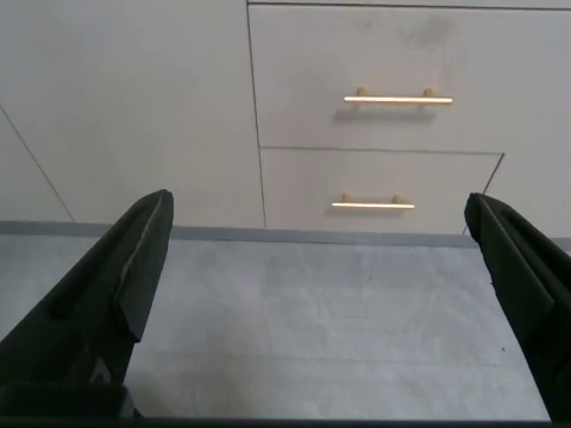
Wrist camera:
**Question:** Estimate the camera's range to the drawers at 383,178.
**Answer:** 675 millimetres

**Question:** Work out how far the spot at 174,105 is from the camera's viewpoint.
**Answer:** 582 millimetres

**Question:** does the camera sit more than 1000 millimetres from the spot at 188,331
**Answer:** no

**Question:** Which object lies further away from the lens, the spot at 447,214 or the spot at 358,257?
**Answer:** the spot at 358,257

**Question:** How far is the spot at 378,197 from where the picture was taken?
**Answer:** 709 millimetres

**Question:** Distance of the spot at 321,184 from the lens?
**Answer:** 691 millimetres

